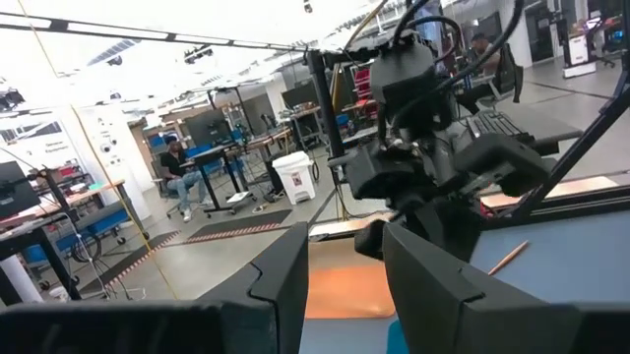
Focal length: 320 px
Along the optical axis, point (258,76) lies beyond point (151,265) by 2.01 m.
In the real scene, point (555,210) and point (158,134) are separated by 6.03 m, point to point.
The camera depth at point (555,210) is 0.65 m.
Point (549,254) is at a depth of 0.56 m.
